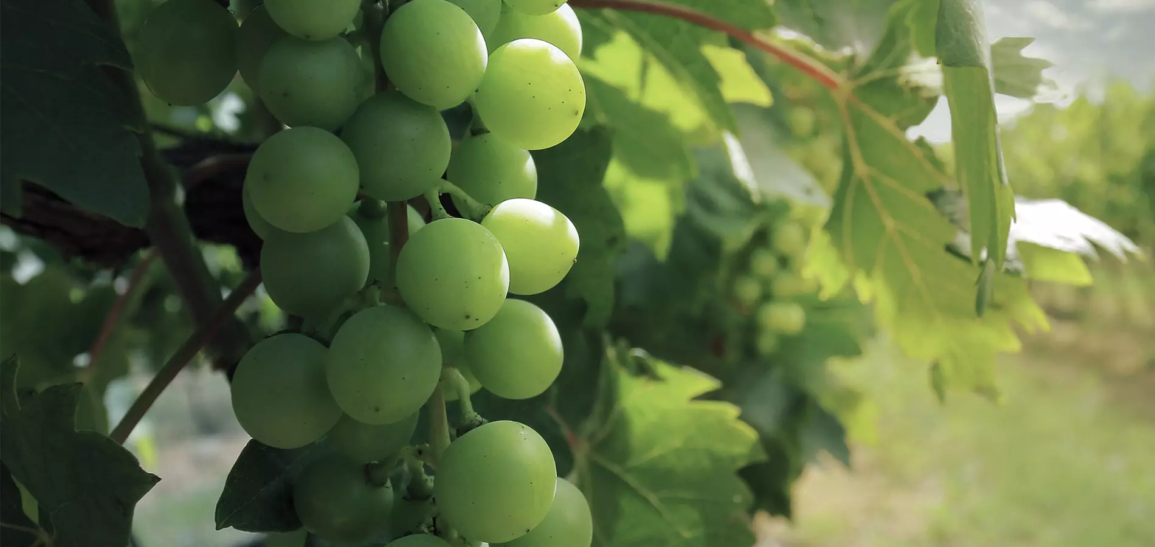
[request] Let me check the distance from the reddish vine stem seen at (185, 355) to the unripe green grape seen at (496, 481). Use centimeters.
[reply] I'd say 7.5 centimeters.
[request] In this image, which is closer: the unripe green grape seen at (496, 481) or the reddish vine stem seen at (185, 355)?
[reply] Pretty sure it's the unripe green grape.
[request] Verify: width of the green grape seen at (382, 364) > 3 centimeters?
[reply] no
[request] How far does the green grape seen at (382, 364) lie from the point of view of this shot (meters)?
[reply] The depth is 0.134 meters.
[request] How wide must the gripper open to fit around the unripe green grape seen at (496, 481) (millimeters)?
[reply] Somewhere near 16 millimeters.
